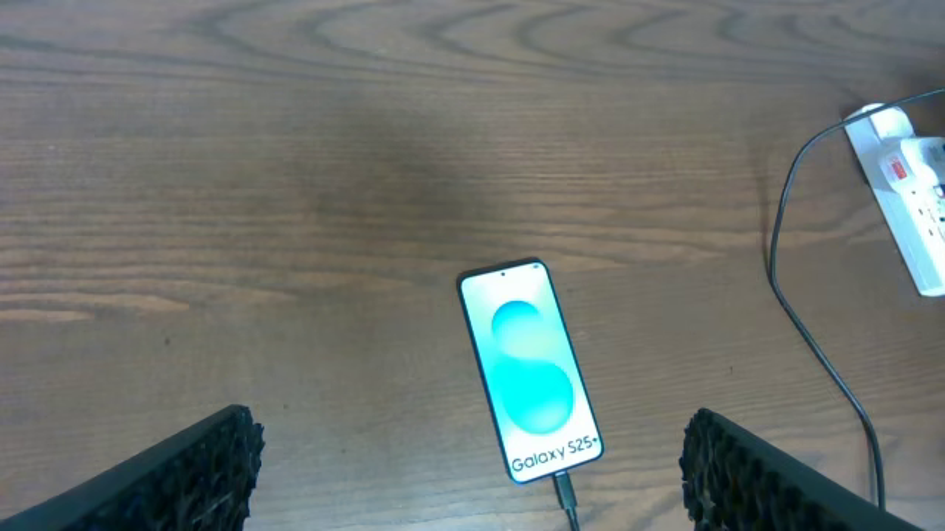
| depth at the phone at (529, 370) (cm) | 36.4 |
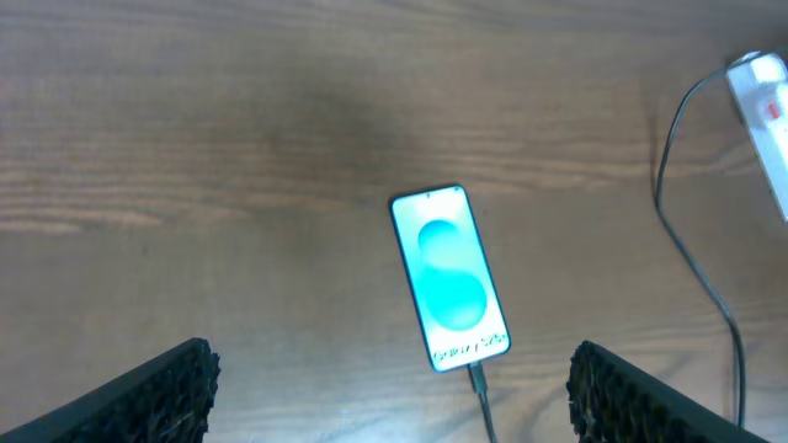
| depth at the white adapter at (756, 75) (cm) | 46.6 |
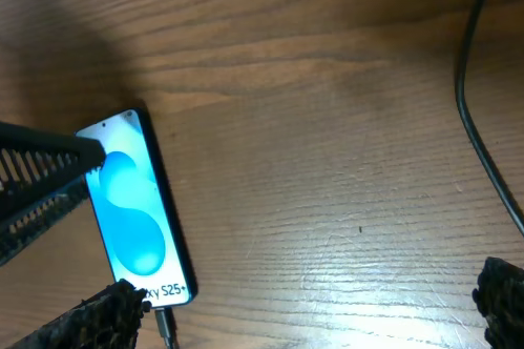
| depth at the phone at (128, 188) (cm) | 26.7 |
